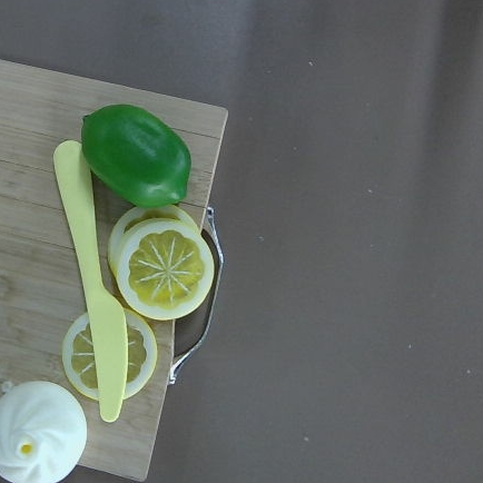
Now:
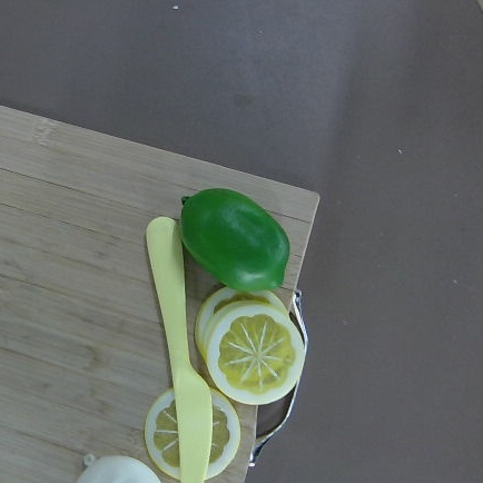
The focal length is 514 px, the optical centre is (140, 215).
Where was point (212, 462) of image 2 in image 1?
[129, 381]
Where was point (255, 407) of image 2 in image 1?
[170, 325]
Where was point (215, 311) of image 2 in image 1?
[125, 231]
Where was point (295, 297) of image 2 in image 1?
[207, 214]
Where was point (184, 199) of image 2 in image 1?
[84, 118]
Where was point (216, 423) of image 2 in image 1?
[132, 342]
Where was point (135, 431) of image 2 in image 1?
[53, 356]
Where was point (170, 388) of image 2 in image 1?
[85, 312]
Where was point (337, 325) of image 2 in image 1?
[253, 241]
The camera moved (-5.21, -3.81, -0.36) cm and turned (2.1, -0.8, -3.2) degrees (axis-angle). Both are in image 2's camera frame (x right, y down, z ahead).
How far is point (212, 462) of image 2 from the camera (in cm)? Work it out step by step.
In image 1: (129, 381)
Lens distortion: small
Corrected for the turn = (129, 381) rotated by (-2.1, 0.8, 3.2) degrees = (126, 401)
Parallax in x = 126 - 212 = -86 px
Pixels from centre = 126 - 140 = -14 px
Depth = (focal length × move right - pixels from centre × move ahead) / parallax = (514 × (-5.21) - (-14) × (-0.36)) / (-86) = (-2677.94 - 5.04) / (-86) = -2682.98 / (-86) = 31.2 cm
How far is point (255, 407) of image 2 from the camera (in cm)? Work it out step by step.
In image 1: (170, 325)
Lens distortion: small
Corrected for the turn = (170, 325) rotated by (-2.1, 0.8, 3.2) degrees = (171, 347)
Parallax in x = 171 - 255 = -84 px
Pixels from centre = 171 - 140 = 31 px
Depth = (focal length × move right - pixels from centre × move ahead) / parallax = (514 × (-5.21) - 31 × (-0.36)) / (-84) = (-2677.94 - (-11.16)) / (-84) = -2666.78 / (-84) = 31.7 cm
